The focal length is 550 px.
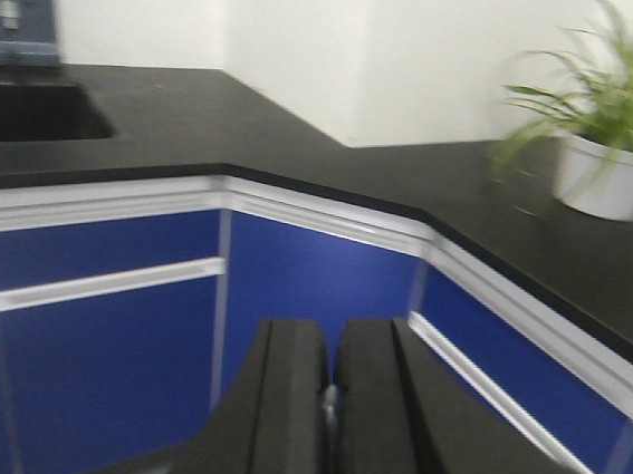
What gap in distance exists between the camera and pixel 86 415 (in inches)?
42.07

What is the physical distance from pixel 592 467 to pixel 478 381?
0.627ft

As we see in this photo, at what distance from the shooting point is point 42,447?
1.06 metres

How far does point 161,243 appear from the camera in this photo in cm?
97.8

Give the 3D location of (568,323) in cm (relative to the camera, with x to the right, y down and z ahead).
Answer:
(31.8, 11.0, 69.7)

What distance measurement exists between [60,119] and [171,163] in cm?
54.7

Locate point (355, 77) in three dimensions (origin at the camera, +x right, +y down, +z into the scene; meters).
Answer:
(0.076, -0.311, 1.060)

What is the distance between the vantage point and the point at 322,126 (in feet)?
3.91

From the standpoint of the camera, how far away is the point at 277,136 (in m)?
1.11

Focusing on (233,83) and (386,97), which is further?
(233,83)

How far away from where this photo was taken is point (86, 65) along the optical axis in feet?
4.83

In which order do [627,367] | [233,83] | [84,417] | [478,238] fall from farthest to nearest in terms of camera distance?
[233,83] > [84,417] > [478,238] > [627,367]

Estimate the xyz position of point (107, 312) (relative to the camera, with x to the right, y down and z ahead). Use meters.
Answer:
(-0.366, 0.133, 0.990)

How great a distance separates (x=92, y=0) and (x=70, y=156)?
2.449ft

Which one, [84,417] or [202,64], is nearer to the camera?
[84,417]

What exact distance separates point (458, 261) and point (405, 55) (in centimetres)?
45.8

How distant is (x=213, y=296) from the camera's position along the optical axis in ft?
3.53

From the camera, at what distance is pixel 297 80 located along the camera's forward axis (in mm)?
1257

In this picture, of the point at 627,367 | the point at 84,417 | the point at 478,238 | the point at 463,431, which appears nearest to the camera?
the point at 463,431

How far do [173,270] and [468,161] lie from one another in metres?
0.62

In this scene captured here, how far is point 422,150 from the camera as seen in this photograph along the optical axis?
1.15 m

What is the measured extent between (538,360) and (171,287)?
63.4 cm

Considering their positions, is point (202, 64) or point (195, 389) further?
point (202, 64)
